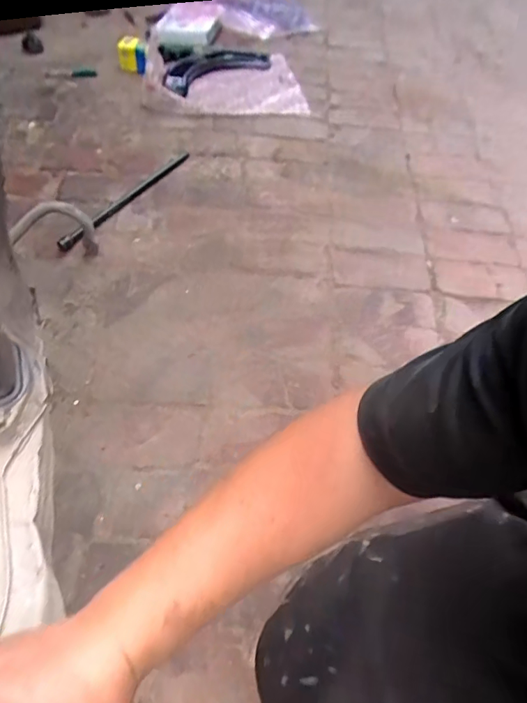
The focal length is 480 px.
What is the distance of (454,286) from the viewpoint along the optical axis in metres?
1.11

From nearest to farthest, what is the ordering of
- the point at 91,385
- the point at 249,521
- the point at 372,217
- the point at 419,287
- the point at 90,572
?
the point at 249,521 < the point at 90,572 < the point at 91,385 < the point at 419,287 < the point at 372,217

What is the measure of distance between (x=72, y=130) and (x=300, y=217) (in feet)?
2.15

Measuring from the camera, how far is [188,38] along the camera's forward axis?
1391 mm

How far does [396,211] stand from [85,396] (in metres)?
0.86

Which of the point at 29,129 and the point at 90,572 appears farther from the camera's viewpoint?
the point at 29,129

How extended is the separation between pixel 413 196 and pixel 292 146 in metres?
0.34

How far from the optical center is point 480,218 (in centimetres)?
120.2

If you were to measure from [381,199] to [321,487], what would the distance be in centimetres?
104.6

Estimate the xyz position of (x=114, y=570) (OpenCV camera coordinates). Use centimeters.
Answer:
(-22.2, 32.6, 71.8)

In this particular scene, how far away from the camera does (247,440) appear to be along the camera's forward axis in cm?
85.3

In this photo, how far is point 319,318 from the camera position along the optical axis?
1026mm

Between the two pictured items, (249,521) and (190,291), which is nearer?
(249,521)

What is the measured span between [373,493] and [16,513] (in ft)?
1.02

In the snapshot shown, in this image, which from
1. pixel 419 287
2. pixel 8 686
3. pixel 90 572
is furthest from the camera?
pixel 419 287

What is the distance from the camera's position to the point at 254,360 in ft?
3.13

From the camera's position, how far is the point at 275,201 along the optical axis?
1235 mm

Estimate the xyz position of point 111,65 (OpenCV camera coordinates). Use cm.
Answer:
(-45.0, -84.7, 142.8)

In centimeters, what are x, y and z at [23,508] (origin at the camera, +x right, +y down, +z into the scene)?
(-21.5, 14.1, 43.0)

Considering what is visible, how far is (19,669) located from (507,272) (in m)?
1.24

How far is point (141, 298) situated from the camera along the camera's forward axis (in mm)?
1026

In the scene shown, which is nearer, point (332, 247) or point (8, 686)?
point (8, 686)

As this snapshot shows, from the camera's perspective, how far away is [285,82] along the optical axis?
1.37m
